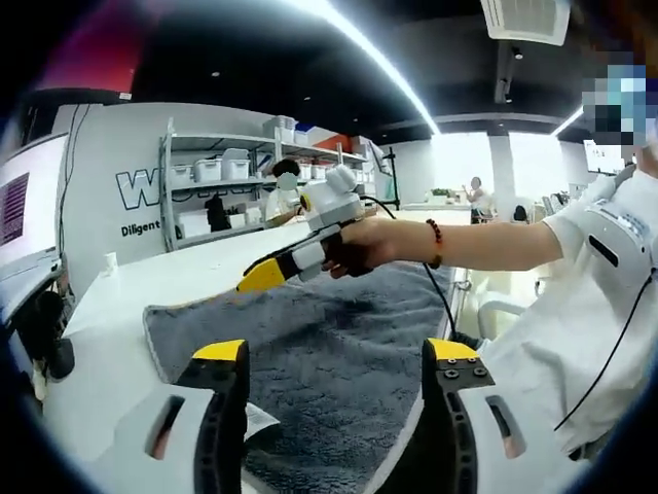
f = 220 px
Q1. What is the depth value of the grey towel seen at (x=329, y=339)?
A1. Approx. 21.3 cm

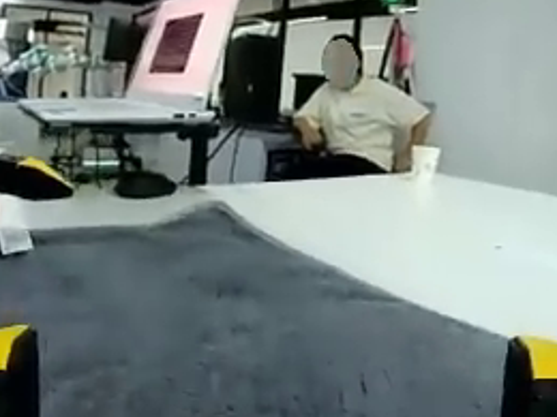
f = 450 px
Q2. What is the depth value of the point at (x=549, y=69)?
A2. Approx. 224.4 cm

